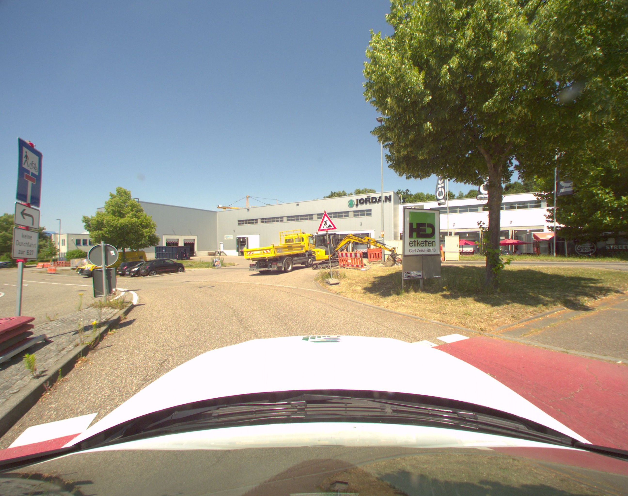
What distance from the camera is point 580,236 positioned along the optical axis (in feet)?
49.3

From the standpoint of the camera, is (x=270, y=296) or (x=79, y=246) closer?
(x=270, y=296)

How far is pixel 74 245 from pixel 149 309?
264ft

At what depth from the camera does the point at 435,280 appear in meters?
7.61

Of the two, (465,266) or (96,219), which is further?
(96,219)

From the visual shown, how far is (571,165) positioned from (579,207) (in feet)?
32.4

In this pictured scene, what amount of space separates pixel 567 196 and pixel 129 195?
38.6 metres

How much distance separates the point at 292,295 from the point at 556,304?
6833 mm

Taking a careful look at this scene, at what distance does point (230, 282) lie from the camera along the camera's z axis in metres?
13.8

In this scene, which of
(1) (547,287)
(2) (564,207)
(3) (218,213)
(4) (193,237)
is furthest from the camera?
(3) (218,213)

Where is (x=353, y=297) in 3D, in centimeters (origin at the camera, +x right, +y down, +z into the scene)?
(110, 157, 734)

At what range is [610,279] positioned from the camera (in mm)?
7267

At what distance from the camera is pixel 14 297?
422 inches

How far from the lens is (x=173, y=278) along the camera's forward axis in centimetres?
1847

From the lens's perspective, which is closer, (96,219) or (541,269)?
(541,269)

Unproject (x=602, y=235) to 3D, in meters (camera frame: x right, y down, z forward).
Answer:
(18.40, -0.72, 15.22)

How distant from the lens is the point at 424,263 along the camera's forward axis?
7301 mm

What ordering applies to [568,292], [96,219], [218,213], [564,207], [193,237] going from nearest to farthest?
1. [568,292]
2. [564,207]
3. [96,219]
4. [193,237]
5. [218,213]

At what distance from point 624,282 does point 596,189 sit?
767cm

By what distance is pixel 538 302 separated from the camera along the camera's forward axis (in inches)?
211

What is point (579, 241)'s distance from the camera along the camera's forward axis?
1545 centimetres

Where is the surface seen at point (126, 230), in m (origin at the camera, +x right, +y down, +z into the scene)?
(-19.89, -1.62, 24.35)

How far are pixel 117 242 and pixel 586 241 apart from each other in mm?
39809
